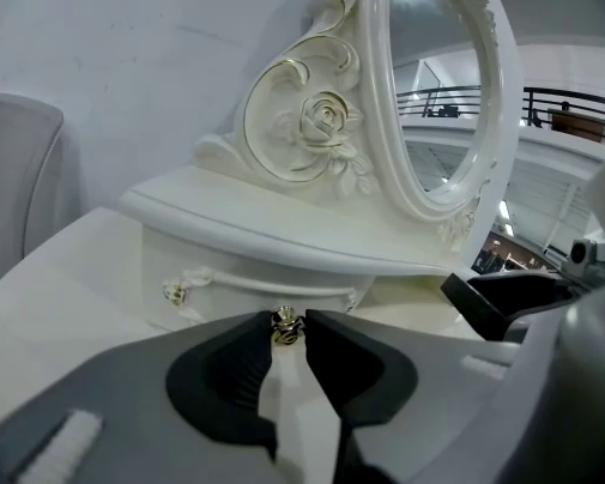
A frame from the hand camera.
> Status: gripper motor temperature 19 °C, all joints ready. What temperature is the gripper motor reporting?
19 °C
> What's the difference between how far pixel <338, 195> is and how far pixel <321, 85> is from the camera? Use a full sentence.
The offset in depth of pixel <338, 195> relative to pixel <321, 85> is 7.9 centimetres.
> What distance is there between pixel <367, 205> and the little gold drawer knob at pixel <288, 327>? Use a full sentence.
Between pixel <367, 205> and the little gold drawer knob at pixel <288, 327>, the distance is 22.3 centimetres.
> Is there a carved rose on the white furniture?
Yes, a carved rose decorates the panel beside the mirror.
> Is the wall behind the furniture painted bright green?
No, the wall is a pale whitish grey.
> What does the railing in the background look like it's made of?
The railing looks like it's made of dark metal.
